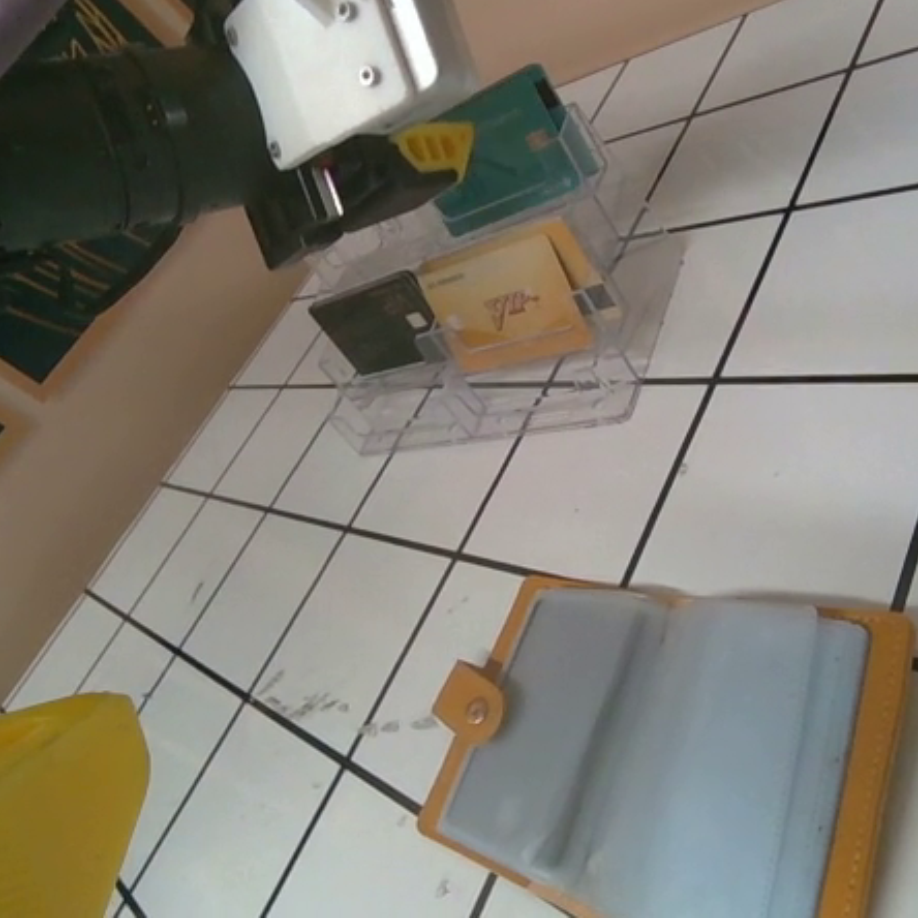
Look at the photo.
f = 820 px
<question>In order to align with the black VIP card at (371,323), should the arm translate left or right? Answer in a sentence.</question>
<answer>Aligning the TCP with the black VIP card at (371,323) requires a shift to the left.</answer>
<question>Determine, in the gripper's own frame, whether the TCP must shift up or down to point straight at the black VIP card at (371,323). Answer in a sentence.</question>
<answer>To aim directly at the black VIP card at (371,323), the end effector must shift, in its own frame, down.</answer>
